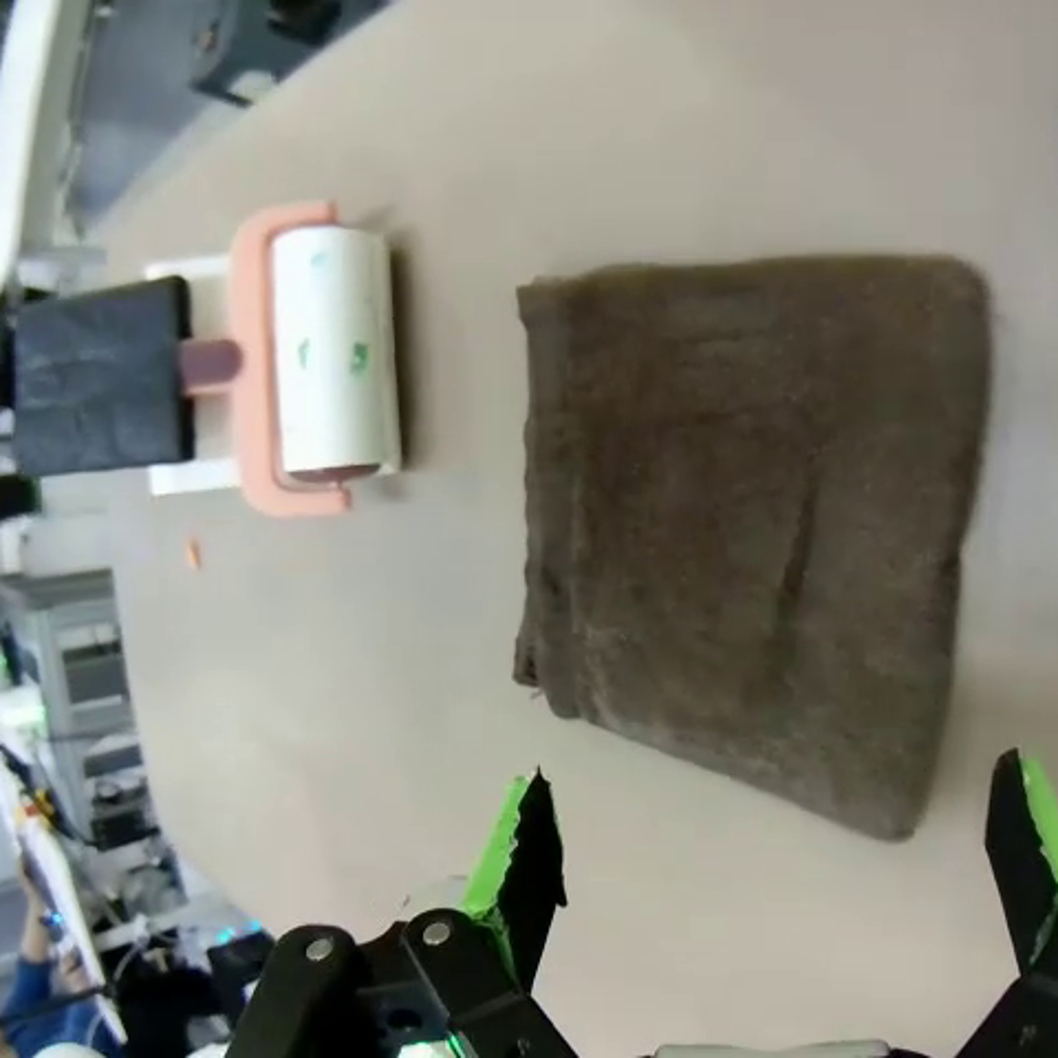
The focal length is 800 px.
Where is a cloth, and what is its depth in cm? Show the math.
Pixel: (752, 435)
Edges: (751, 780), (754, 262)
Apparent size = √((754 − 751)² + (780 − 262)²) = 518 px
Physical size ≈ 16.3 cm
Depth = focal length × physical size ÷ apparent size = 800 × 16.3 ÷ 518 = 25.2 cm
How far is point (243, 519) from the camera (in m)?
0.45
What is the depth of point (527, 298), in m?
0.27
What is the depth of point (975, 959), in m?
0.21
